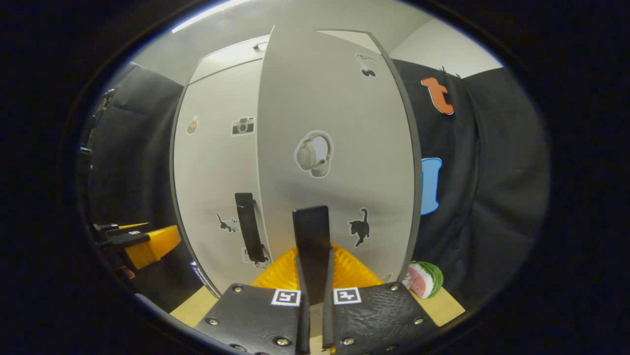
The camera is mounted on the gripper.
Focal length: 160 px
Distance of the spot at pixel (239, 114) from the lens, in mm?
241 mm.
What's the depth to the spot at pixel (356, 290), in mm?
65 mm.
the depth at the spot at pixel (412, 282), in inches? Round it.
16 in.
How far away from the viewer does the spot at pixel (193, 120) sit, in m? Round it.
0.23 m.
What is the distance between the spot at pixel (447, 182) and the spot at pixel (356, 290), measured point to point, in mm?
822 mm.
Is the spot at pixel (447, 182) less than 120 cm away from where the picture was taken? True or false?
True.
